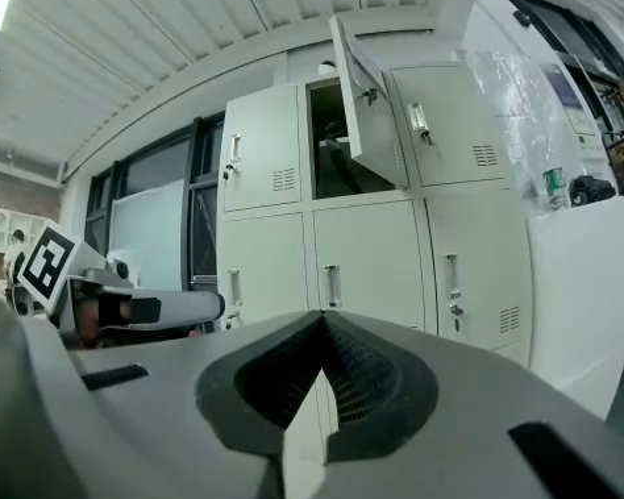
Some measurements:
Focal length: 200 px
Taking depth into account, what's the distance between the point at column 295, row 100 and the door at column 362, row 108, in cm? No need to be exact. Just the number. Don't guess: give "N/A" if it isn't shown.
36
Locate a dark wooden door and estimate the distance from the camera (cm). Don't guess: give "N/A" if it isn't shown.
N/A
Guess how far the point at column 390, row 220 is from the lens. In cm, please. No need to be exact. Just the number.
47
